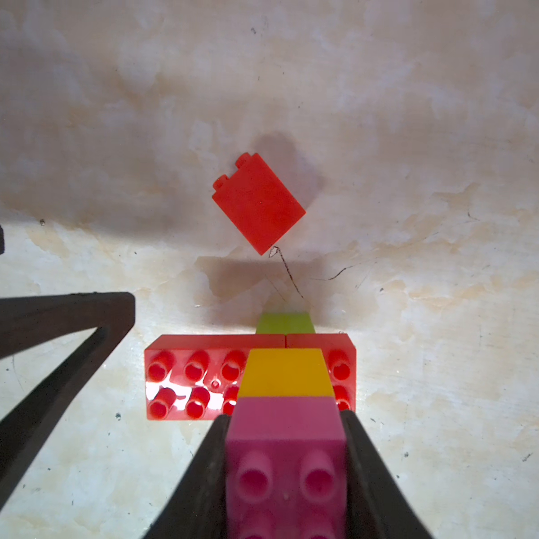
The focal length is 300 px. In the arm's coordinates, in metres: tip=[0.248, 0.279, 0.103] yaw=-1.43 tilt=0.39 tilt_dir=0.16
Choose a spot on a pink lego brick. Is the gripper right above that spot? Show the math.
Pink lego brick: pixel (286, 461)
Spot straight below the gripper: (288, 431)
Gap right in the picture: about -0.001 m
Gap up in the picture: about 0.003 m
Picture right, in the arm's axes = (cos(yaw), sin(yaw)) = (cos(-1.43), sin(-1.43)) = (0.140, -0.990)
Picture up, in the arm's axes = (-sin(yaw), cos(yaw)) = (0.990, 0.140)
Move = gap right * picture right + gap up * picture up = -0.001 * (0.140, -0.990) + 0.003 * (0.990, 0.140) = (0.003, 0.001) m
Goal = tip + move = (0.248, 0.279) + (0.003, 0.001) = (0.251, 0.280) m
Distance to move = sqrt(0.003^2 + 0.001^2) = 0.003 m
Lined up (within 0.02 m)? 0.003 < 0.02, so yes
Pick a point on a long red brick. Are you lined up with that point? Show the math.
Long red brick: pixel (192, 378)
Spot straight below the gripper: (288, 431)
Gap right in the picture: about -0.043 m
Gap up in the picture: about -0.002 m
Picture right, in the arm's axes = (cos(yaw), sin(yaw)) = (cos(-1.43), sin(-1.43)) = (0.140, -0.990)
Picture up, in the arm's axes = (-sin(yaw), cos(yaw)) = (0.990, 0.140)
Move = gap right * picture right + gap up * picture up = -0.043 * (0.140, -0.990) + (-0.002) * (0.990, 0.140) = (-0.008, 0.042) m
Goal = tip + move = (0.248, 0.279) + (-0.008, 0.042) = (0.240, 0.321) m
Distance to move = sqrt((-0.008)^2 + 0.042^2) = 0.043 m
Lined up (within 0.02 m)? 0.043 >= 0.02, so no
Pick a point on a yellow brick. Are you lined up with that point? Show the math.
Yellow brick: pixel (286, 373)
Spot straight below the gripper: (288, 431)
Gap right in the picture: about 0.000 m
Gap up in the picture: about 0.011 m
Picture right, in the arm's axes = (cos(yaw), sin(yaw)) = (cos(-1.43), sin(-1.43)) = (0.140, -0.990)
Picture up, in the arm's axes = (-sin(yaw), cos(yaw)) = (0.990, 0.140)
Move = gap right * picture right + gap up * picture up = 0.000 * (0.140, -0.990) + 0.011 * (0.990, 0.140) = (0.011, 0.002) m
Goal = tip + move = (0.248, 0.279) + (0.011, 0.002) = (0.259, 0.281) m
Distance to move = sqrt(0.011^2 + 0.002^2) = 0.011 m
Lined up (within 0.02 m)? 0.011 < 0.02, so yes
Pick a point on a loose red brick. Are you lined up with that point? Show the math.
Loose red brick: pixel (258, 210)
Spot straight below the gripper: (288, 431)
Gap right in the picture: about -0.016 m
Gap up in the picture: about 0.069 m
Picture right, in the arm's axes = (cos(yaw), sin(yaw)) = (cos(-1.43), sin(-1.43)) = (0.140, -0.990)
Picture up, in the arm's axes = (-sin(yaw), cos(yaw)) = (0.990, 0.140)
Move = gap right * picture right + gap up * picture up = -0.016 * (0.140, -0.990) + 0.069 * (0.990, 0.140) = (0.066, 0.026) m
Goal = tip + move = (0.248, 0.279) + (0.066, 0.026) = (0.314, 0.305) m
Distance to move = sqrt(0.066^2 + 0.026^2) = 0.071 m
Lined up (within 0.02 m)? 0.071 >= 0.02, so no
